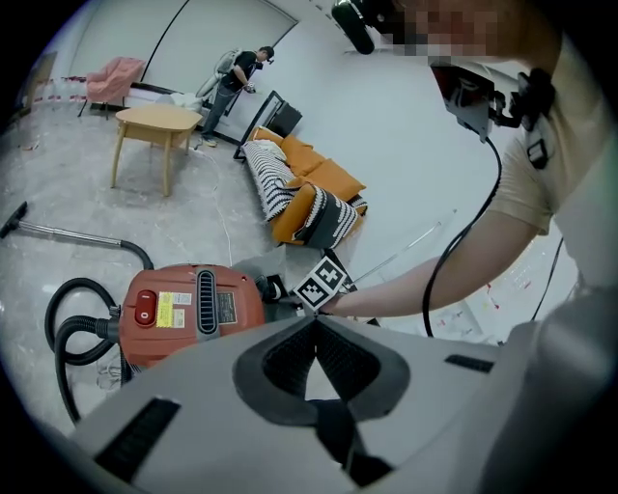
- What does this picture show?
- A fisheye view from a gripper shows a room with a red vacuum cleaner, a wooden table, a pink chair, an orange sofa with patterned textiles, and two people wearing equipment.
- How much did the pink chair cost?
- The photo can't tell me what the chair cost.
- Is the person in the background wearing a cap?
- Yes, a dark cap.
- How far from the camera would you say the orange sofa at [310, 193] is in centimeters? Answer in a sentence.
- That's 73.6cm.
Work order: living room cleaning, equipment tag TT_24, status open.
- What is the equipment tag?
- The tag is TT_24.
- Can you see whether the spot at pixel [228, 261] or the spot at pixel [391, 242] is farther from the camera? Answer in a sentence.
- The spot at pixel [391, 242], it's more distant.
